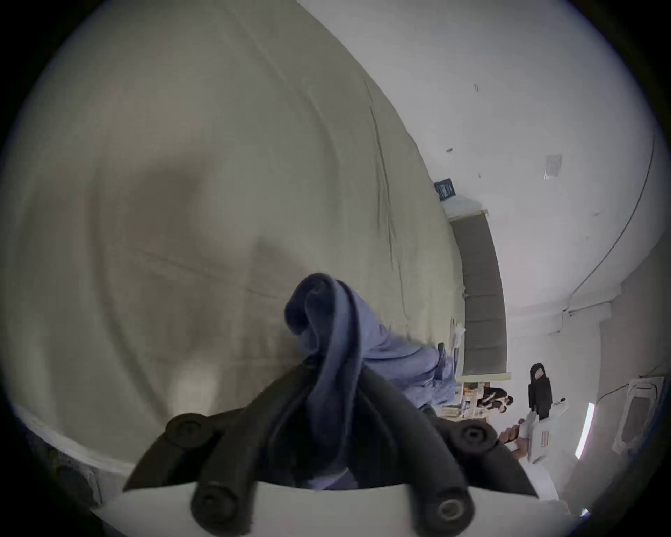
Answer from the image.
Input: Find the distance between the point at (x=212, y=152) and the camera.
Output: It's 11cm away.
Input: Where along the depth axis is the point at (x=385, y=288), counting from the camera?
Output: Its depth is about 28cm.
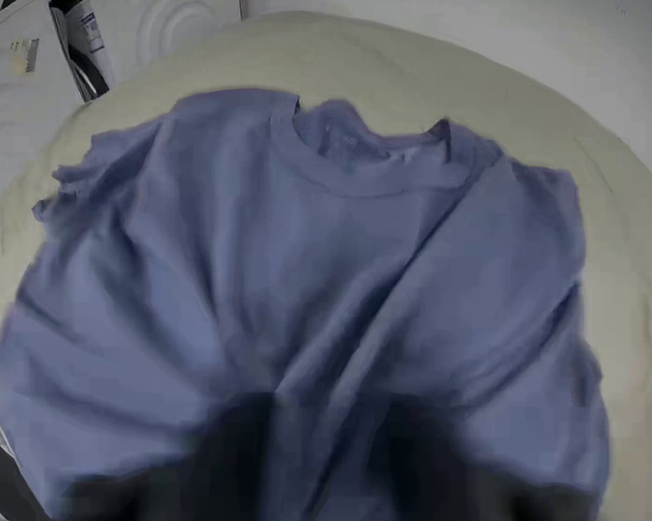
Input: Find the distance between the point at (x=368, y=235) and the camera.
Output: It's 16cm away.
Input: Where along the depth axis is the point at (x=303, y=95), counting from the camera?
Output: Its depth is about 23cm.
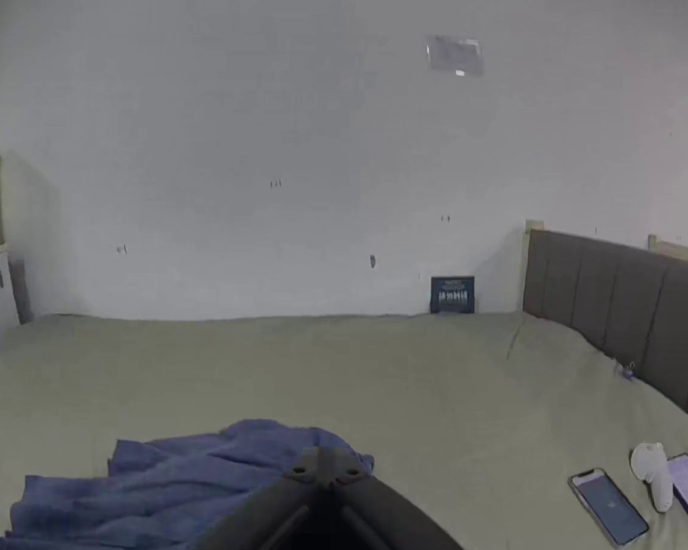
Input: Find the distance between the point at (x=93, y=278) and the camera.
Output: It's 117cm away.
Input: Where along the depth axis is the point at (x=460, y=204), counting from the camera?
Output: Its depth is about 121cm.
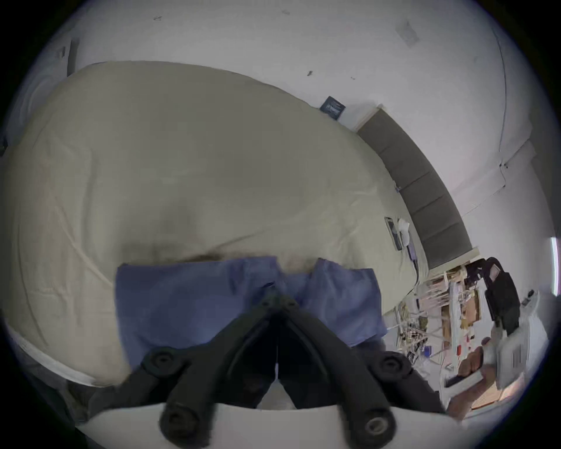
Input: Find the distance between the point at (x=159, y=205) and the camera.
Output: It's 19cm away.
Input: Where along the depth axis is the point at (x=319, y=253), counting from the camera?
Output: Its depth is about 31cm.
